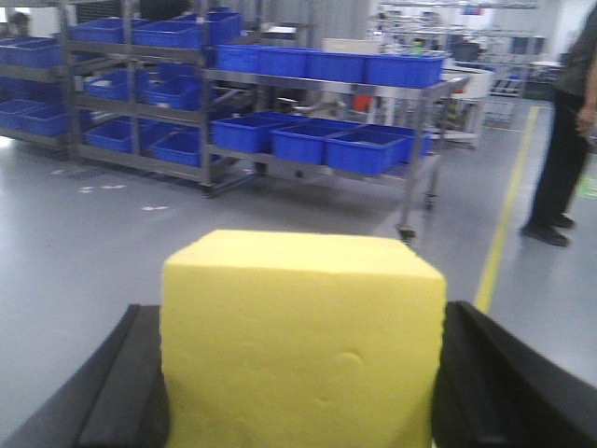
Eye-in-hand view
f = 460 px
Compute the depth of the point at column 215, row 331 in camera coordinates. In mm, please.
87 mm
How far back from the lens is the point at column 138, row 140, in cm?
340.3 cm
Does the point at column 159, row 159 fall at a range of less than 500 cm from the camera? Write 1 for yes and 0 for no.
1
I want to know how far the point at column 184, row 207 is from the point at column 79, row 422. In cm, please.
300.5 cm
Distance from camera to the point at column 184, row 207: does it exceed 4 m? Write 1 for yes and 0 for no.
0
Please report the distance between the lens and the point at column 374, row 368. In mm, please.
88 mm
